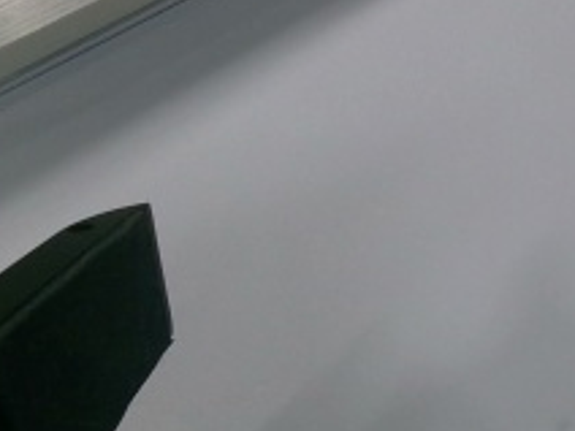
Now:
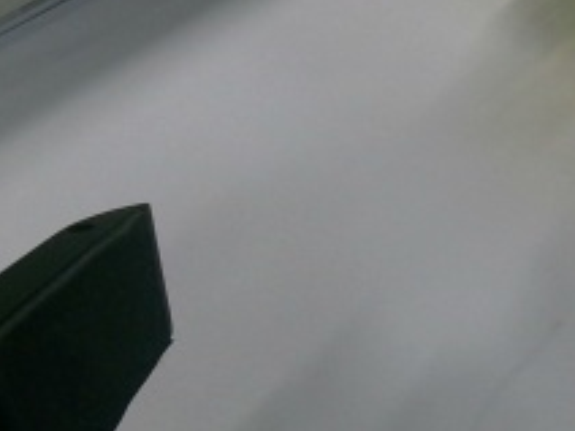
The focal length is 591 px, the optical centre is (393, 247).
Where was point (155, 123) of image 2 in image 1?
[153, 194]
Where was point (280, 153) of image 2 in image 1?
[282, 229]
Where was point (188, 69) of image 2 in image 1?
[188, 137]
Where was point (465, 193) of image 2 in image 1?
[472, 276]
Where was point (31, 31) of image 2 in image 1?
[27, 94]
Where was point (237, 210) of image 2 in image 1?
[236, 291]
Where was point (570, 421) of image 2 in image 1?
out of view
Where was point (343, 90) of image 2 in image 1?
[346, 163]
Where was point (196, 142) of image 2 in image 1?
[195, 216]
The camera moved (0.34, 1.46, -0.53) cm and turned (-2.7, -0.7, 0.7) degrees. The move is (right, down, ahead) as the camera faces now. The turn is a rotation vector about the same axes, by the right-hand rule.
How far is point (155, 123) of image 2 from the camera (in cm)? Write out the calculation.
Match in image 1: (153, 194)
Lens distortion: small
With the camera's turn undone = (153, 194) rotated by (2.7, 0.7, -0.7) degrees = (159, 169)
Shift in y = 169 - 123 = 46 px
Pixels from centre = 169 - 247 = -78 px
Depth = (focal length * move down - pixels from centre * move ahead) / shift = (591 * 1.46 - (-78) * (-0.53)) / 46 = (862.86 - 41.34) / 46 = 821.52 / 46 = 17.9 cm
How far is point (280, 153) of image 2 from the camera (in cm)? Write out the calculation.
Match in image 1: (282, 229)
Lens distortion: small
With the camera's turn undone = (282, 229) rotated by (2.7, 0.7, -0.7) degrees = (289, 202)
Shift in y = 202 - 153 = 49 px
Pixels from centre = 202 - 247 = -45 px
Depth = (focal length * move down - pixels from centre * move ahead) / shift = (591 * 1.46 - (-45) * (-0.53)) / 49 = (862.86 - 23.85) / 49 = 839.01 / 49 = 17.1 cm
